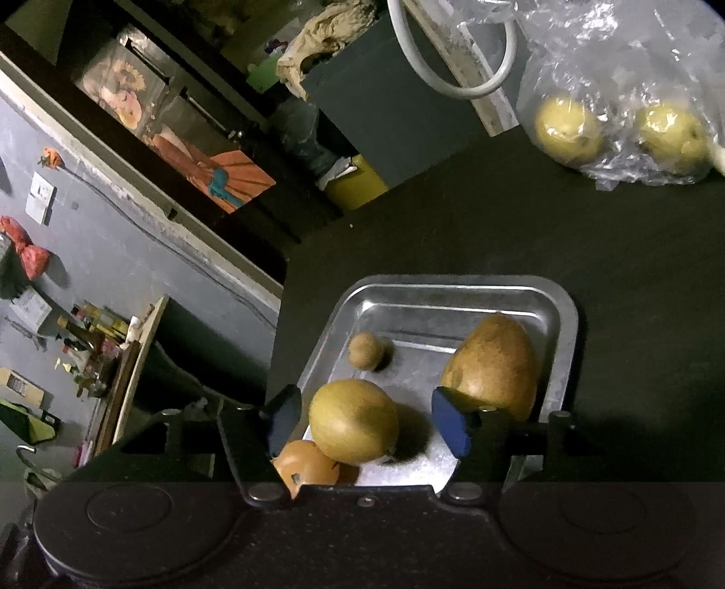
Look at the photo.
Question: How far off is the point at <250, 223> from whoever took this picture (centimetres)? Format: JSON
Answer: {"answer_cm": 173.9}

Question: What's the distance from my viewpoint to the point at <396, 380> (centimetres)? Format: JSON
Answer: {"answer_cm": 24.4}

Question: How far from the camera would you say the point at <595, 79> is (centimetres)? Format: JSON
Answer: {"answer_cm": 15.3}

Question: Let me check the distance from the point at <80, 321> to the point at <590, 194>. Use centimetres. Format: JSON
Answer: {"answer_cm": 138.1}

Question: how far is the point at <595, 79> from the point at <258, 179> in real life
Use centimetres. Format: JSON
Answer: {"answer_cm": 154.3}

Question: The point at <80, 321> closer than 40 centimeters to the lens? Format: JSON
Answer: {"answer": false}

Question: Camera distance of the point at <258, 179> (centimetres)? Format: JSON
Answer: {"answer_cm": 146.1}

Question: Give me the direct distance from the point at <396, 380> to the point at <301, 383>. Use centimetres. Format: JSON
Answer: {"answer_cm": 8.6}

